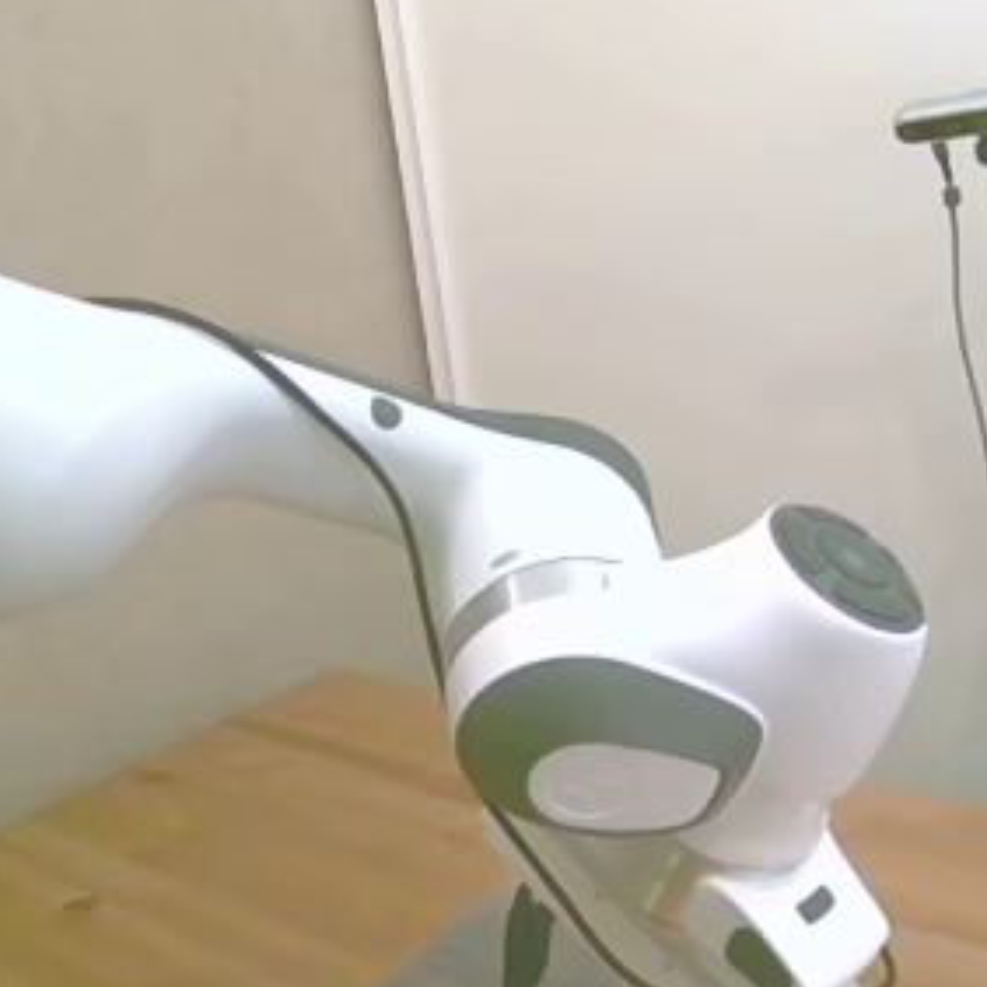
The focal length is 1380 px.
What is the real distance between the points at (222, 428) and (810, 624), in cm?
21.6
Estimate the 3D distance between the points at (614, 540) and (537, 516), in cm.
3.1
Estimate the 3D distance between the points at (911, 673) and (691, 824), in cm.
9.8
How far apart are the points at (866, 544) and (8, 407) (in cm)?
30.5
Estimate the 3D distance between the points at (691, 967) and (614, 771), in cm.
16.6
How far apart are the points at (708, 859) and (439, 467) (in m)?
0.190
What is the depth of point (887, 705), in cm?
50.7
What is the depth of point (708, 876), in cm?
55.2
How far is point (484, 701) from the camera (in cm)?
48.1
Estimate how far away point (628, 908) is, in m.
0.621
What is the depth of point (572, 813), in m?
0.494
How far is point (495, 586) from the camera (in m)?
0.508
